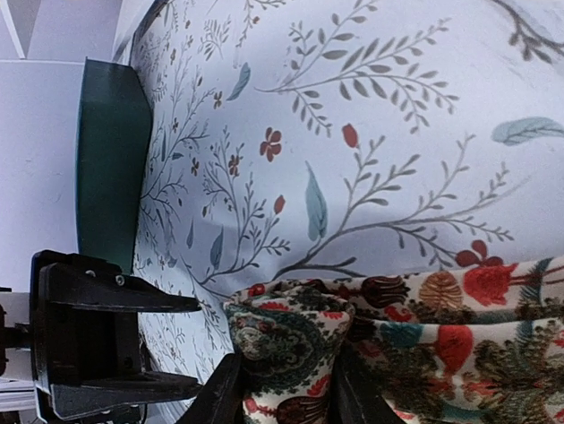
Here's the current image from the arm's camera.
Question: Could you estimate how far the spot at (294, 231) is from the camera?
Answer: about 5.2 inches

Question: Could you tell me how far apart the spot at (294, 231) and the spot at (349, 367) really are?
Answer: about 2.6 inches

Question: How far does the spot at (39, 84) lie from the point of view of this shot?
Answer: about 19.0 inches

Question: Could you estimate how far the spot at (476, 72) is from the camera?
Answer: about 2.7 inches

Question: Depth of the spot at (161, 381) from the viewer?
Answer: about 4.9 inches

